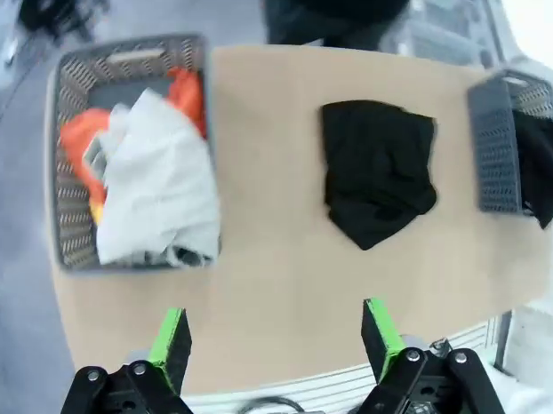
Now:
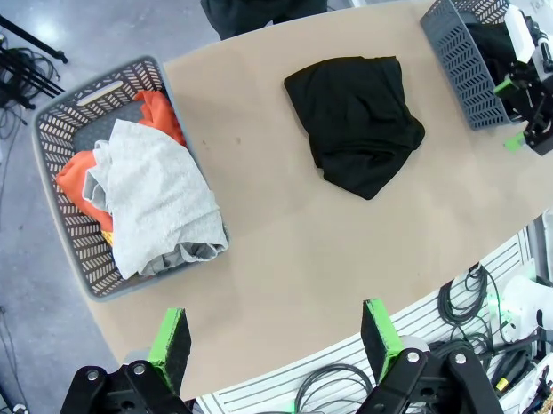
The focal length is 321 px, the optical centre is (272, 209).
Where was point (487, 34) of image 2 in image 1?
[525, 125]
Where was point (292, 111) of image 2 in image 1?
[319, 140]
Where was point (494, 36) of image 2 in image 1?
[531, 129]
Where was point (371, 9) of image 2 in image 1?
[425, 64]
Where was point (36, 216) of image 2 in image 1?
[27, 153]
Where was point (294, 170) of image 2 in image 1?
[302, 199]
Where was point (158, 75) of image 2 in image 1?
[201, 58]
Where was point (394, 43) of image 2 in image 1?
[435, 104]
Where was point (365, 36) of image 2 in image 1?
[411, 89]
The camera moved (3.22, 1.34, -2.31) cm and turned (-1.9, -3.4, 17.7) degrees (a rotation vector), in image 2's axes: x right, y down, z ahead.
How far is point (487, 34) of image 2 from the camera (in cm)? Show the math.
Match in image 1: (525, 125)
Lens distortion: too large to triangulate
Depth: about 46.0 cm
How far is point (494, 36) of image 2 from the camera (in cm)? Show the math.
Match in image 1: (531, 129)
Lens distortion: too large to triangulate
Depth: about 45.0 cm
